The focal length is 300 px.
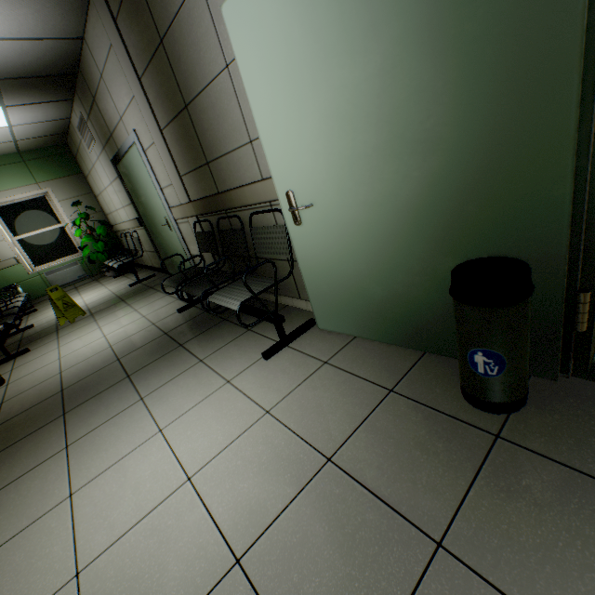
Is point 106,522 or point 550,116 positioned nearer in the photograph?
point 550,116

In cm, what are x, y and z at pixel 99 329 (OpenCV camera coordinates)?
(-272, 44, 407)

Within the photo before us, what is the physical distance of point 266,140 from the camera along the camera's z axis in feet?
5.87

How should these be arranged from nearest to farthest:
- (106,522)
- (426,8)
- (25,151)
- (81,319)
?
(426,8) → (106,522) → (81,319) → (25,151)

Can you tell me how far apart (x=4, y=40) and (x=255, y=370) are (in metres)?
4.54

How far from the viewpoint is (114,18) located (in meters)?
2.88

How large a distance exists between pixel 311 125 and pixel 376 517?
177 centimetres

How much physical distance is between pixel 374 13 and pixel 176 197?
3.33 meters

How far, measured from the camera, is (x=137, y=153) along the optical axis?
4102 mm

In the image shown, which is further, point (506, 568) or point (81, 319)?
point (81, 319)

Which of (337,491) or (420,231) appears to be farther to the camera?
(420,231)

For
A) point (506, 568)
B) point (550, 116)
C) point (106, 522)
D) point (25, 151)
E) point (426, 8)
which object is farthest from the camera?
point (25, 151)

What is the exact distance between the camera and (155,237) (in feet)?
17.7

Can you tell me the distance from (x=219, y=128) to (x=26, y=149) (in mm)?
7402

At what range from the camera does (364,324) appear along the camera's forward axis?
6.49 feet

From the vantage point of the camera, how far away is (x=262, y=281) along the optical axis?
2.40m

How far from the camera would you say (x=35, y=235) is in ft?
24.3

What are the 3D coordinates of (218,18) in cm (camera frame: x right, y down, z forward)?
(-52, -181, 193)

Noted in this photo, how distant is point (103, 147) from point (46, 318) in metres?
3.34

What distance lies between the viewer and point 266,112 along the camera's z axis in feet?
5.55

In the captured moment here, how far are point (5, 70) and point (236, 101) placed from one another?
3867 millimetres

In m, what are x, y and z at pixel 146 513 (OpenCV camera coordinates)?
(-0.69, 0.99, 1.37)

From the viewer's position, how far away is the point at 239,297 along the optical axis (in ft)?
7.23
